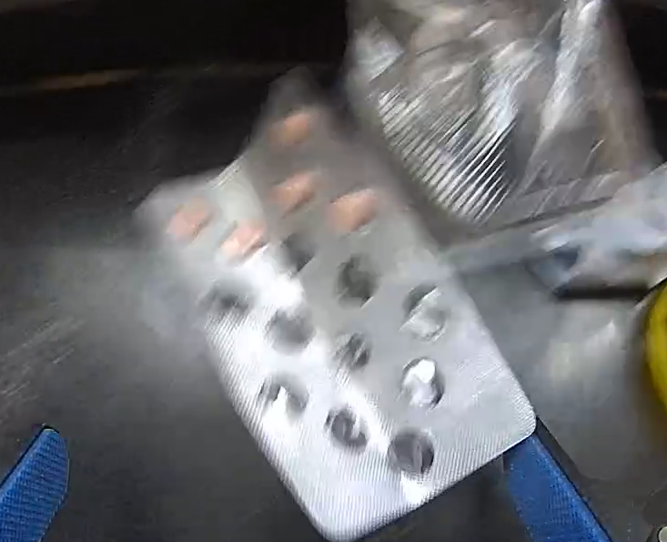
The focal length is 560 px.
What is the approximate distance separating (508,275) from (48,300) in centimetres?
13.2

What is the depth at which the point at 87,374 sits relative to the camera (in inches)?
5.48

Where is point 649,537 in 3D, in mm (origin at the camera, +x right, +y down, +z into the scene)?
(52, 42, 72)

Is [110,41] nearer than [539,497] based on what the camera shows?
No

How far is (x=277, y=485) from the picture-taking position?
12.6cm

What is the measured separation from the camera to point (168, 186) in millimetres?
165

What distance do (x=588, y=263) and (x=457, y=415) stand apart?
0.199 ft

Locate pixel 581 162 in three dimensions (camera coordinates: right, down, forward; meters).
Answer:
(0.048, -0.021, 0.100)

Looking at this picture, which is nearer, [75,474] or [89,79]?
[75,474]

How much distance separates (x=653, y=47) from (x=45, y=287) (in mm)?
220

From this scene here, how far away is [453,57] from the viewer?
0.343 feet

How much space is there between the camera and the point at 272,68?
0.616 ft

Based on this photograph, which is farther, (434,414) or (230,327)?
(230,327)

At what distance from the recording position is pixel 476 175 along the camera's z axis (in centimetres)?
10.2

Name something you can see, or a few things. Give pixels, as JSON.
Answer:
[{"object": "crumpled clear plastic bottle", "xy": [497, 81]}, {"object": "silver blister pack", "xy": [333, 336]}]

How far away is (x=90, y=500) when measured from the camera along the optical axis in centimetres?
12.3

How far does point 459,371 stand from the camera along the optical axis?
0.369ft

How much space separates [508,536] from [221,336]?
85mm
